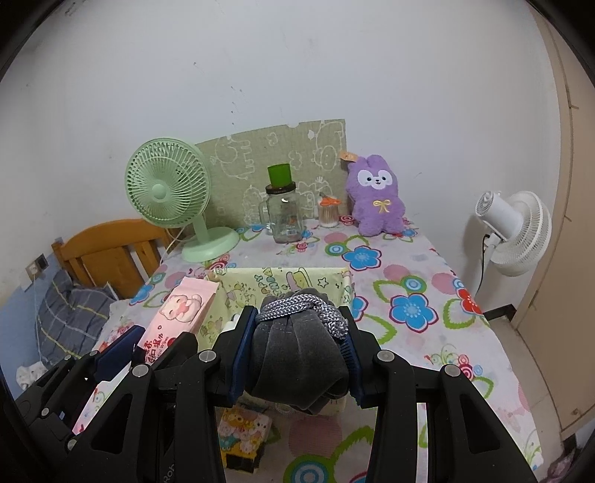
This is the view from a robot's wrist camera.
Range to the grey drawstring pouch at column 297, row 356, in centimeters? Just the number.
8.1
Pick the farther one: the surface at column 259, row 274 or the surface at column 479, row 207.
surface at column 479, row 207
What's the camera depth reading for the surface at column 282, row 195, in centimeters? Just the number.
50.6
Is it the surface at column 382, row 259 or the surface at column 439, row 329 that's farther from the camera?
surface at column 382, row 259
